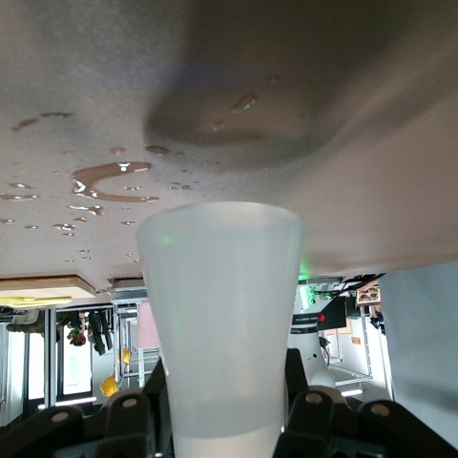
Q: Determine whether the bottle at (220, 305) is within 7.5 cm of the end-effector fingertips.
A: Yes.
